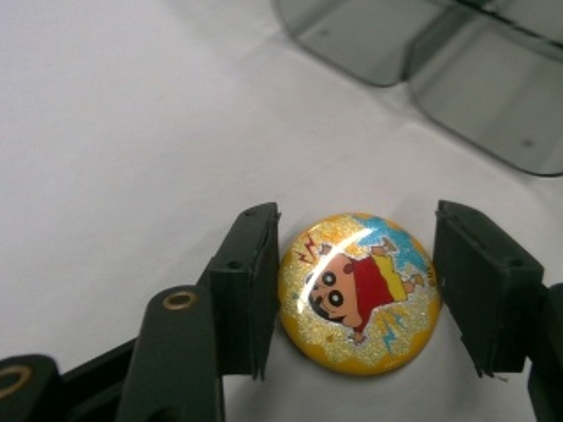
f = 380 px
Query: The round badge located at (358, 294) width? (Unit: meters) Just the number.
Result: 0.037
